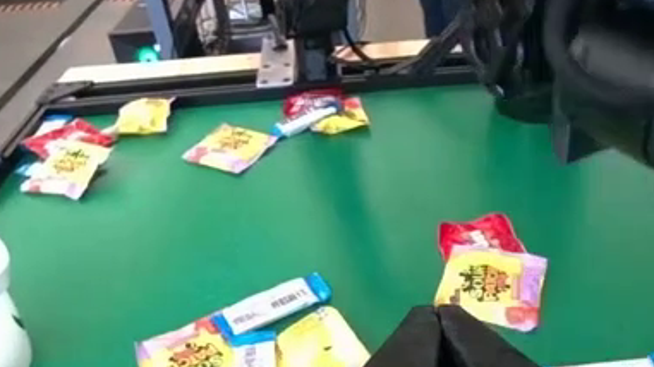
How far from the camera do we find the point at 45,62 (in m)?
3.560

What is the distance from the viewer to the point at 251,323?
0.427m

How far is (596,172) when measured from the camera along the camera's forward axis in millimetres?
547

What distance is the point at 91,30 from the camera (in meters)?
3.954

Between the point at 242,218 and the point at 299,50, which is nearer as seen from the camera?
the point at 242,218

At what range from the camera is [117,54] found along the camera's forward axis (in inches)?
91.17

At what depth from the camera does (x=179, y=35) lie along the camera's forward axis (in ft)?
6.426

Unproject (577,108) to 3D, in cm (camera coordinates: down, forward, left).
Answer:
(-3.0, 21.4, -10.0)

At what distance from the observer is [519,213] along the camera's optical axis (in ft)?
1.665

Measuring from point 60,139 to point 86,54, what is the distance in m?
3.184

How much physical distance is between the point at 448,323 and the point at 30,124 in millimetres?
773

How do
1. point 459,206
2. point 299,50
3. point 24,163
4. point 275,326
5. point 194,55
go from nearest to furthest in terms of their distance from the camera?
point 275,326 < point 459,206 < point 24,163 < point 299,50 < point 194,55

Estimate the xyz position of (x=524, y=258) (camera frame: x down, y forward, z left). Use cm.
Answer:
(6.2, 44.6, -16.5)

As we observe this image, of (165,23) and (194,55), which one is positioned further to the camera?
(194,55)

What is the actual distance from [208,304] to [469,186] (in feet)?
0.904

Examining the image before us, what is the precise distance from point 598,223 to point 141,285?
409 millimetres

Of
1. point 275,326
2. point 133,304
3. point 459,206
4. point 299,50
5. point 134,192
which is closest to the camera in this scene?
point 275,326

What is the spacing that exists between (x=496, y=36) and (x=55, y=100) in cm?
70.7

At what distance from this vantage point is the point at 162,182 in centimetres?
62.5

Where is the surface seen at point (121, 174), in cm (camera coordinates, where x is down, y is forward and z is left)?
(-0.8, 64.8, 22.6)

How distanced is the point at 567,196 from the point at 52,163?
0.556m

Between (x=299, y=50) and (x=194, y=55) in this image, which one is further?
(x=194, y=55)

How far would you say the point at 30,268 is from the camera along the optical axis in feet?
1.739
